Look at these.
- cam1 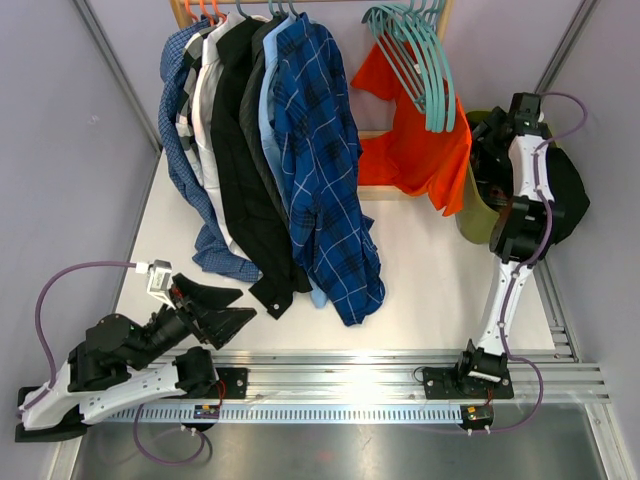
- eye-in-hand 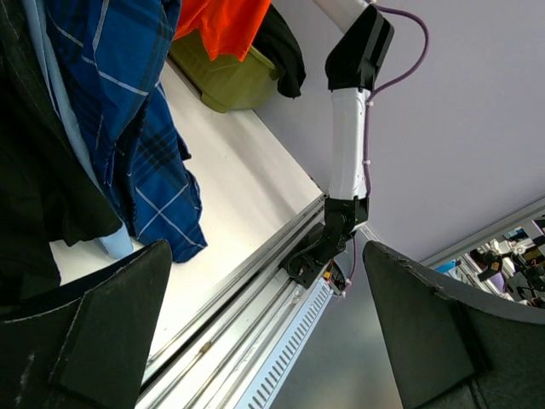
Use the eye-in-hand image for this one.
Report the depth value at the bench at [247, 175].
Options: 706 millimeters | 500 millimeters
706 millimeters

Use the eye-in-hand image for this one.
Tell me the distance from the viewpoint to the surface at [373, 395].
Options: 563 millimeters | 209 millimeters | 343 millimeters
563 millimeters

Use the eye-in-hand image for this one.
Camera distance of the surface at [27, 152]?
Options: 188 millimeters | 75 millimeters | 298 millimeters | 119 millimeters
298 millimeters

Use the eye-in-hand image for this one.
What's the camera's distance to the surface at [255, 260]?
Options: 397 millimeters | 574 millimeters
574 millimeters

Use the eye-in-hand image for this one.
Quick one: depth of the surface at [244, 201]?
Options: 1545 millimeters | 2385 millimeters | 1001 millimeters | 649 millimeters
649 millimeters

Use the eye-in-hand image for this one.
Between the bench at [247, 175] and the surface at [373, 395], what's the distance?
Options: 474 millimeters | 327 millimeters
474 millimeters

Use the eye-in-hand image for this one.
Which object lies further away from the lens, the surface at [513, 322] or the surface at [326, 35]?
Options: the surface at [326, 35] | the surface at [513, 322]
the surface at [326, 35]

